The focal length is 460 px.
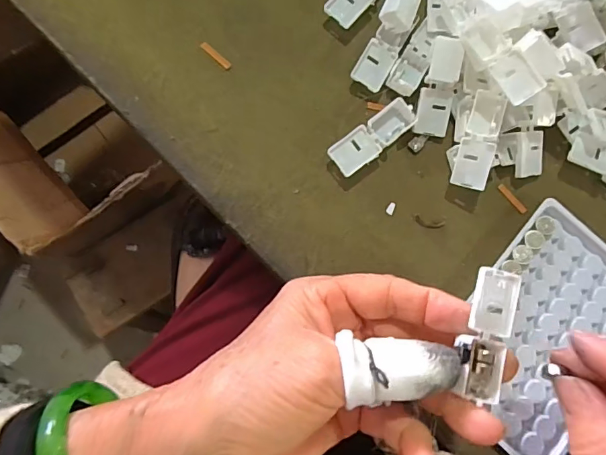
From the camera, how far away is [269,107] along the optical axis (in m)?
0.272

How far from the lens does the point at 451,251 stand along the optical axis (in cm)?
26.7

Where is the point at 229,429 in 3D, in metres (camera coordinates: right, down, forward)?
(-0.028, 0.077, 0.177)

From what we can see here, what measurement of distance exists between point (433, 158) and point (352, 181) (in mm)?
52

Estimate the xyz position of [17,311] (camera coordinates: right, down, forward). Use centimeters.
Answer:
(-57.6, 16.9, 93.7)

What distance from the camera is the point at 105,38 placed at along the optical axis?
10.79 inches

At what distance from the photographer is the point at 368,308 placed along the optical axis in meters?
0.212

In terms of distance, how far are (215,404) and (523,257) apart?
18.7 cm

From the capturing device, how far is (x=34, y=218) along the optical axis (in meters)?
0.670

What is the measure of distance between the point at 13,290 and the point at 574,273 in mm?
994

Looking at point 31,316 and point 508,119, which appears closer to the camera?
point 508,119

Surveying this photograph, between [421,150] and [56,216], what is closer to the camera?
[421,150]

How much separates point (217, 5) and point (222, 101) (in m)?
0.062

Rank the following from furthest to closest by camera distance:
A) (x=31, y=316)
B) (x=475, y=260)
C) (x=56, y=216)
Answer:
(x=31, y=316), (x=56, y=216), (x=475, y=260)

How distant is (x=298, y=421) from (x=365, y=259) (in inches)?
4.38

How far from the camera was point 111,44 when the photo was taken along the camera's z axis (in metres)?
0.274

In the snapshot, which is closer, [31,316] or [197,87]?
[197,87]

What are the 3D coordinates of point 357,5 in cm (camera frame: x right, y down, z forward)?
(3.3, -13.5, 27.6)

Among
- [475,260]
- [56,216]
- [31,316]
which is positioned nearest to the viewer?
[475,260]

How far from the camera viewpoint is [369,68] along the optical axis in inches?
10.64

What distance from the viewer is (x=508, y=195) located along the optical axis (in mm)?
275

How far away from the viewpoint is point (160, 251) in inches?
27.53
